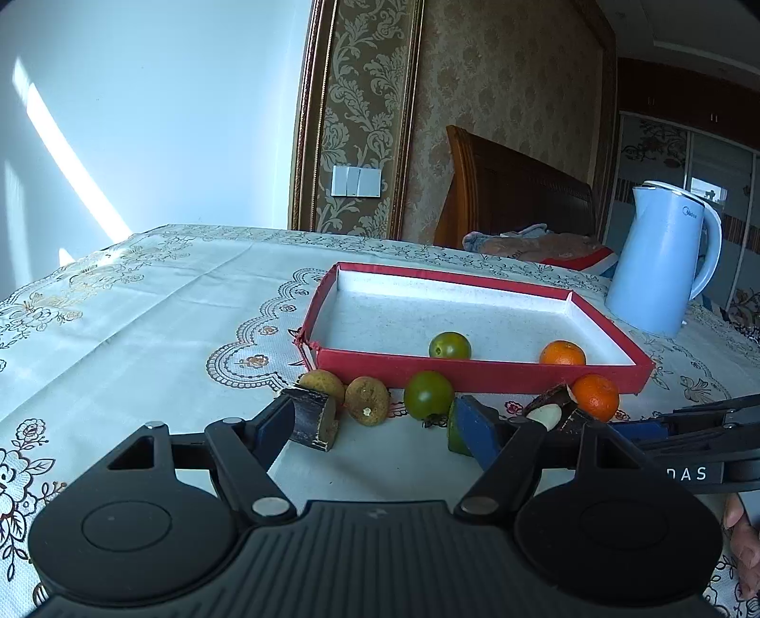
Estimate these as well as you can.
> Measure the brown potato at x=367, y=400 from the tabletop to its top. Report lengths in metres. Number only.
0.026
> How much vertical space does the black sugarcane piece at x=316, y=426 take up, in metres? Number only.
0.032
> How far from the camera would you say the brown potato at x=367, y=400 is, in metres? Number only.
0.215
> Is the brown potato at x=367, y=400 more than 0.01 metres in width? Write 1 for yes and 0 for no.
1
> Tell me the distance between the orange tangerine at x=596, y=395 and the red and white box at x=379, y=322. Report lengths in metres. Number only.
0.217
